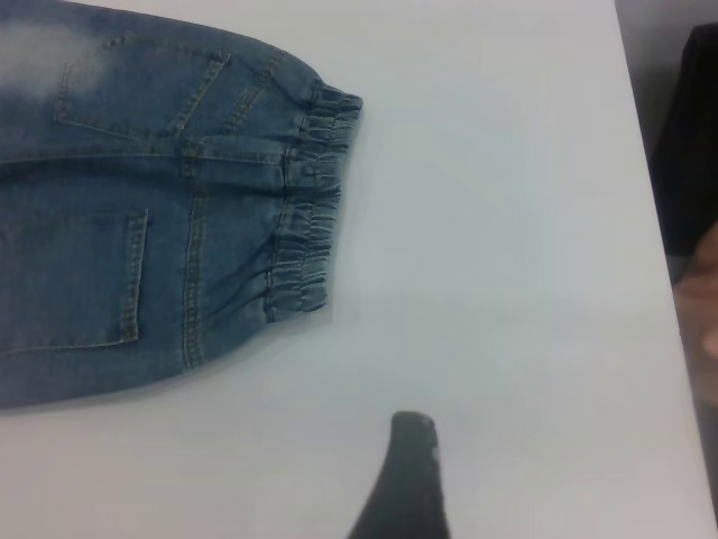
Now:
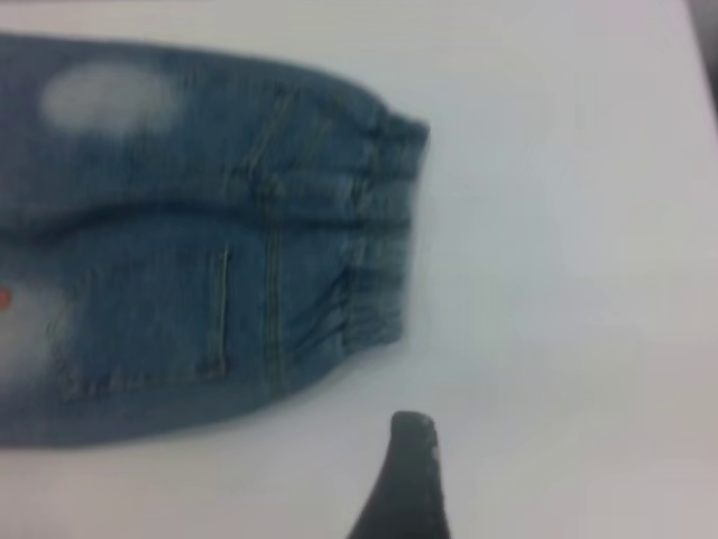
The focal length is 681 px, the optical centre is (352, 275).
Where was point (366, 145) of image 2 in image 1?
[297, 115]
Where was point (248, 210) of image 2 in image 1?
[172, 175]
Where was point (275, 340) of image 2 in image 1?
[193, 306]
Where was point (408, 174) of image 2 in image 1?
[340, 146]
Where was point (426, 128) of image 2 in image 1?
[360, 102]
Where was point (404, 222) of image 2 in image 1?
[333, 193]
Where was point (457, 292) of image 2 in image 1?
[383, 264]
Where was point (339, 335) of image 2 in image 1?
[261, 302]
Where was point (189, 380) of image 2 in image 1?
[98, 344]
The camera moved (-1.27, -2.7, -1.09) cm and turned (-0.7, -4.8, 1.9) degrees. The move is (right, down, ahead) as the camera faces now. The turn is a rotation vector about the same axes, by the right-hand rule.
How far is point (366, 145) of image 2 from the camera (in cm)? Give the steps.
In image 1: (297, 115)
Lens distortion: small
With the camera's turn undone = (297, 115) rotated by (0.7, 4.8, -1.9) degrees = (349, 108)
Disparity in y = 108 - 145 = -37 px
Pixels from centre = 108 - 275 = -167 px
Depth = (focal length * move down - pixels from centre * move ahead) / disparity = (681 * (-2.7) - (-167) * (-1.09)) / (-37) = (-1838.7 - 182.03) / (-37) = -2020.73 / (-37) = 54.6 cm
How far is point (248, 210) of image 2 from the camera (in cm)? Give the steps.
In image 1: (172, 175)
Lens distortion: small
With the camera's turn undone = (172, 175) rotated by (0.7, 4.8, -1.9) degrees = (228, 173)
Disparity in y = 173 - 210 = -37 px
Pixels from centre = 173 - 275 = -102 px
Depth = (focal length * move down - pixels from centre * move ahead) / disparity = (681 * (-2.7) - (-102) * (-1.09)) / (-37) = (-1838.7 - 111.18) / (-37) = -1949.88 / (-37) = 52.7 cm
